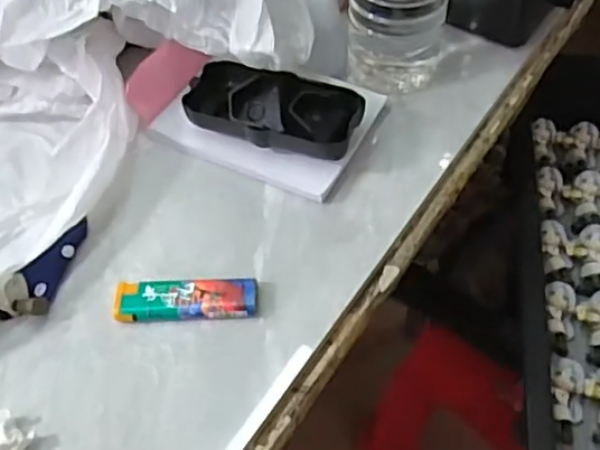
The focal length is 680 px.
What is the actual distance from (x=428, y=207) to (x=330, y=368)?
121 millimetres

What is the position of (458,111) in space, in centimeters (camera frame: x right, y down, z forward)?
(10.7, -7.7, 45.6)

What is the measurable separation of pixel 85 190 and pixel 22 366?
4.08 inches

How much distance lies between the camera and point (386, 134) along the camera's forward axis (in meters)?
0.446

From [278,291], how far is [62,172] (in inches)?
5.65

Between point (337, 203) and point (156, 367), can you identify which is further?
point (337, 203)

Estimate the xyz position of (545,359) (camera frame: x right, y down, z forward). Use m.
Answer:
(0.162, 0.089, 0.447)

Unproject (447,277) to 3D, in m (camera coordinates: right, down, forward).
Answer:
(0.140, 0.050, 0.644)

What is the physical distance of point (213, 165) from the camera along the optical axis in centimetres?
43.8

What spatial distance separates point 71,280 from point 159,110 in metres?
0.129

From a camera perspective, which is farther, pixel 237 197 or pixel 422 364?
pixel 422 364

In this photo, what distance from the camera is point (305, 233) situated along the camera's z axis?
0.400m

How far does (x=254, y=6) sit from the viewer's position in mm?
395

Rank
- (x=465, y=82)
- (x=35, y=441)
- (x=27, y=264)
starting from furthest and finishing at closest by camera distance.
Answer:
1. (x=465, y=82)
2. (x=27, y=264)
3. (x=35, y=441)

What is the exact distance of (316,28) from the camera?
44.3 cm

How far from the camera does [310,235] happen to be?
0.399 meters

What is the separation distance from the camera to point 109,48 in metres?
0.462

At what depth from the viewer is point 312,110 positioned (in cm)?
42.1

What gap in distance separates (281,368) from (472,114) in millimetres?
220

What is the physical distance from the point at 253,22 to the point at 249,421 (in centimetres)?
22.5

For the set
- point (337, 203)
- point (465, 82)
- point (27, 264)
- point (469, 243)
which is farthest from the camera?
point (469, 243)

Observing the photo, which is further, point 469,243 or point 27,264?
point 469,243

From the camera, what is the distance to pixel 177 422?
33.8cm
